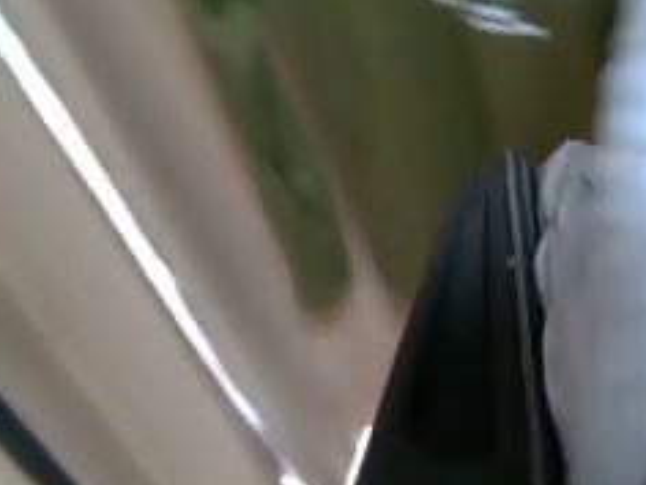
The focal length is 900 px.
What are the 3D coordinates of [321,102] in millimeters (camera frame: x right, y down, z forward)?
(1, -118, 757)

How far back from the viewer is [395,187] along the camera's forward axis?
0.774 m

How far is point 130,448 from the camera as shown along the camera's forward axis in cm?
105.1

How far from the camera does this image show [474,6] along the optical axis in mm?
611

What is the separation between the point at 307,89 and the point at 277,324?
354 millimetres

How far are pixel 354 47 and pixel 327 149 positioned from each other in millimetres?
133

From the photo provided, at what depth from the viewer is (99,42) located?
2.605ft

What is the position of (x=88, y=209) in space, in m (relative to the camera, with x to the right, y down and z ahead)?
(-0.207, -0.031, 0.856)

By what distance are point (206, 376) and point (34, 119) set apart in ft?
1.134

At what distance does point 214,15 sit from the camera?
0.720 meters

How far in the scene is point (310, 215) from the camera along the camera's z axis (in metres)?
0.863

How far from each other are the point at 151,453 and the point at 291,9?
1.897ft

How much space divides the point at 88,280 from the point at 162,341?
0.348 ft

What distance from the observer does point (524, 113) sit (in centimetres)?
65.1

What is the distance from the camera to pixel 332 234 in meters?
0.887

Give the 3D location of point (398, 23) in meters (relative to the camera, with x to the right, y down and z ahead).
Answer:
(0.056, -0.161, 0.652)

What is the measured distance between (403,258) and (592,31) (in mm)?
296

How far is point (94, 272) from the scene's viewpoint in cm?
89.8
